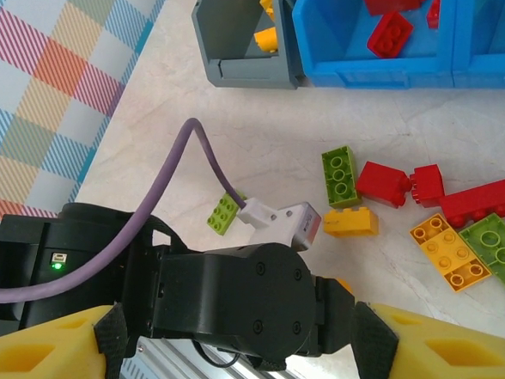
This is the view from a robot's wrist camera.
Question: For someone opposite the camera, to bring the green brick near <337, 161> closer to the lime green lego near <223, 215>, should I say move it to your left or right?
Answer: right

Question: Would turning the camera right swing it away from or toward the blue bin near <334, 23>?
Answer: toward

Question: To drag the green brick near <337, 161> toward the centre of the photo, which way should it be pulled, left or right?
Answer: left

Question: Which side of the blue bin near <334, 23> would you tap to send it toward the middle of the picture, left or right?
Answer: right

